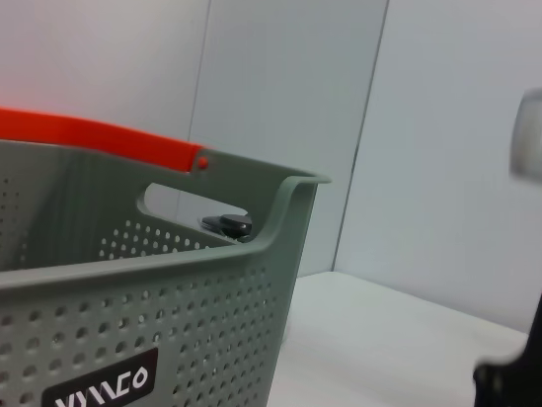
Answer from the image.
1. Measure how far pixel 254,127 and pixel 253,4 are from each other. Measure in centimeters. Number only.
13.9
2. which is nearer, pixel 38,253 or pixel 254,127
pixel 38,253
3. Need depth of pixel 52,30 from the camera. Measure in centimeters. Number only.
47.8
